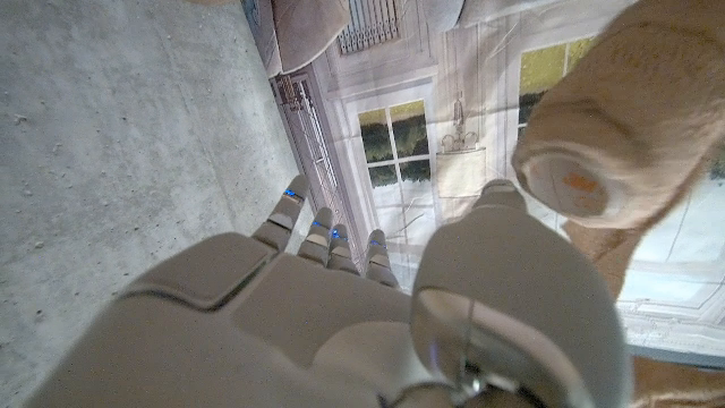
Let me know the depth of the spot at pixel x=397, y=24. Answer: 52.5 cm.
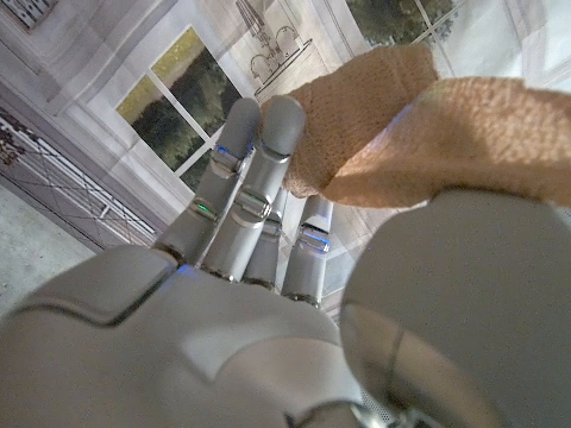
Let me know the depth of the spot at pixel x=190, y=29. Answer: 37.9 cm.
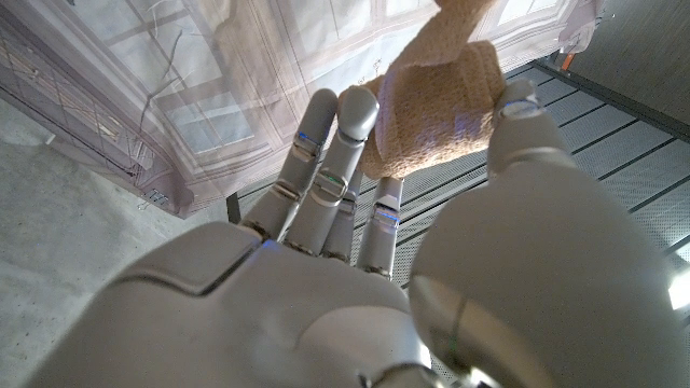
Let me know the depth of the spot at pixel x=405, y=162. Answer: 12.3 cm.
